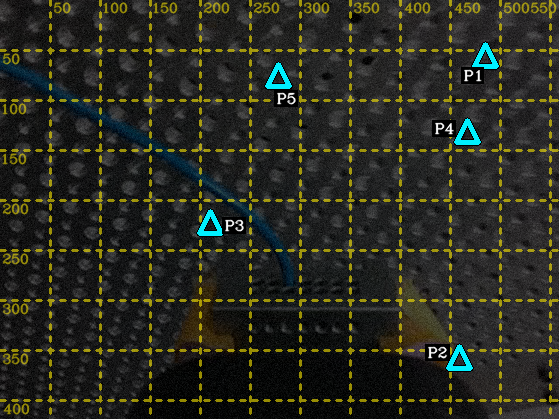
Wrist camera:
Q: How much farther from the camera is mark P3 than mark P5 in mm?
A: approximately 58 mm
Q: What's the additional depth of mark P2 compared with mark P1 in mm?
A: approximately 128 mm
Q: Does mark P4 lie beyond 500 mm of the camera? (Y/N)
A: N
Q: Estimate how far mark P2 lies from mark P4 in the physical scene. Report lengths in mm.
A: approximately 177 mm
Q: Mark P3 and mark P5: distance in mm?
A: approximately 98 mm
